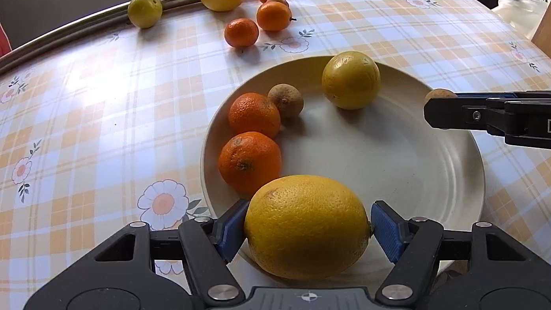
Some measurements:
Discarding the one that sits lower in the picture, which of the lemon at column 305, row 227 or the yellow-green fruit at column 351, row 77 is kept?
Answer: The yellow-green fruit.
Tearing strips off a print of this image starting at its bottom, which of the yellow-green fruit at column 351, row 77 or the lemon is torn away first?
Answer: The lemon.
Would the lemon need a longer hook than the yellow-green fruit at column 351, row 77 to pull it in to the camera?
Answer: No.
